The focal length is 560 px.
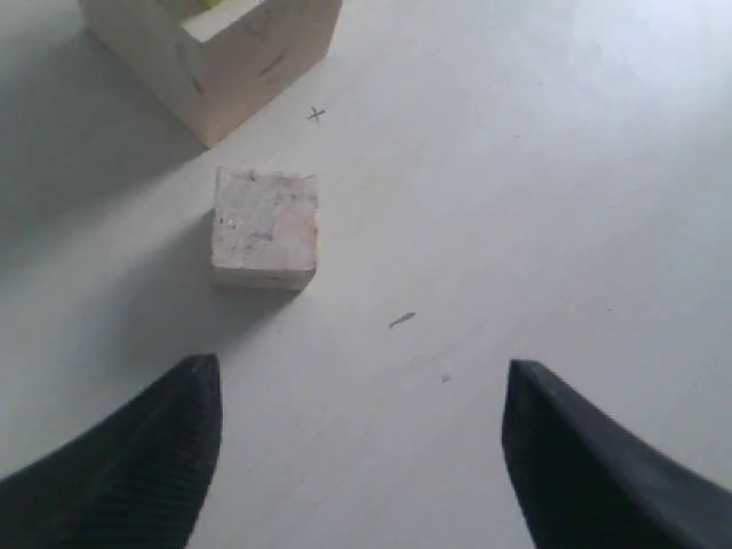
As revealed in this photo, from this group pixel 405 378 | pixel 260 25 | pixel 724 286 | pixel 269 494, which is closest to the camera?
pixel 260 25

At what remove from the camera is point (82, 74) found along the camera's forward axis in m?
0.25

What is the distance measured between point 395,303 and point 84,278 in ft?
0.43

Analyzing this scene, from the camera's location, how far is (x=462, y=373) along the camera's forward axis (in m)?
0.25

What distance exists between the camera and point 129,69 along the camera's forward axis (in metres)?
0.25

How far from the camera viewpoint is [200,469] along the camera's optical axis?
106mm

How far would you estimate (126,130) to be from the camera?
250 millimetres

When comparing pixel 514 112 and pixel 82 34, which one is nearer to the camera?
pixel 82 34

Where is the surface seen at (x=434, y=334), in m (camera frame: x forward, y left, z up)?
(0.256, -0.032, -0.039)

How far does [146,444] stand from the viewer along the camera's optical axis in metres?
0.08

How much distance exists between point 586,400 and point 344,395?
6.01 inches

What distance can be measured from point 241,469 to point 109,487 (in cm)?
16.5

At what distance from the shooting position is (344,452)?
0.23 meters

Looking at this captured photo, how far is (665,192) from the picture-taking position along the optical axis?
1.002ft

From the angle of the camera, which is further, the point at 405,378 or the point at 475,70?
the point at 475,70

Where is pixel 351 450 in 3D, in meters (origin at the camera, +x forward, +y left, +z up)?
(0.235, 0.005, -0.084)

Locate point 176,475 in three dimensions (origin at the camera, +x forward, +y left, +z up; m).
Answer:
(0.095, 0.031, -0.038)

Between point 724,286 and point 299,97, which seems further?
point 724,286

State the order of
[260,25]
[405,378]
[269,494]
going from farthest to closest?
[405,378], [269,494], [260,25]

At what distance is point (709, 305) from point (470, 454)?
0.498ft

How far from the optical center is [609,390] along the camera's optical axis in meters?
0.27

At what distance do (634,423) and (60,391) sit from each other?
0.25 meters

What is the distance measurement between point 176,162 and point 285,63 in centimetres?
6.5
